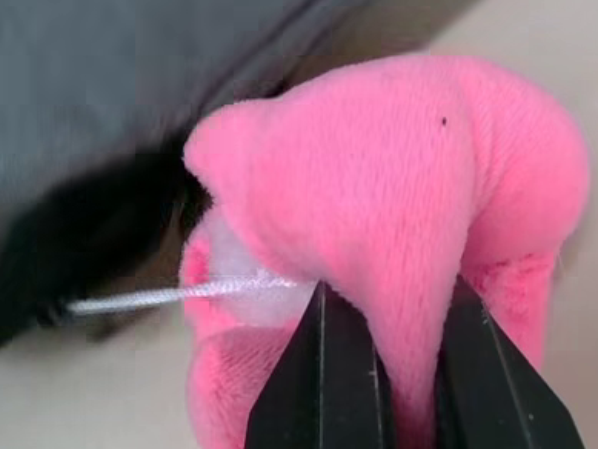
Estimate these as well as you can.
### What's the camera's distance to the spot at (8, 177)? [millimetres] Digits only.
110

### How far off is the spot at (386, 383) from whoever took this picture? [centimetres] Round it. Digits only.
7

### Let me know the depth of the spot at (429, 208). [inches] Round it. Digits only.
3

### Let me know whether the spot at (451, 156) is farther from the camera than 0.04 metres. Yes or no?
yes

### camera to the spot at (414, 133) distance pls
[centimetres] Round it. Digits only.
8

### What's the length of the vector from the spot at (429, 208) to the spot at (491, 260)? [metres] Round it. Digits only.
0.03

